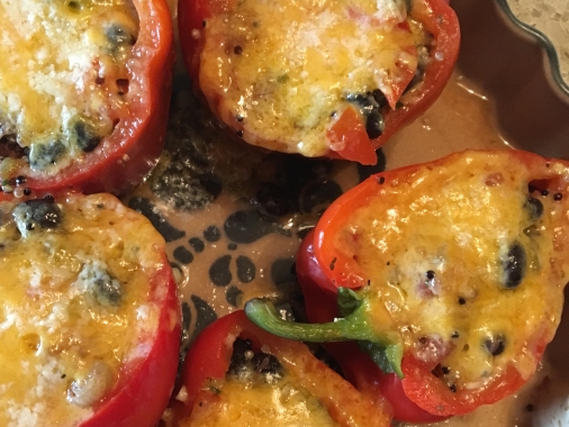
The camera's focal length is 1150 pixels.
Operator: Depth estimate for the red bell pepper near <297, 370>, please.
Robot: Looks like 33.3 cm.
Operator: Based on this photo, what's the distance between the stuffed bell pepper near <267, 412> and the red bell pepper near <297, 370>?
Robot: About 1.5 cm apart.
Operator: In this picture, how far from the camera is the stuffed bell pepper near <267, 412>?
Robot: About 32.7 cm from the camera.
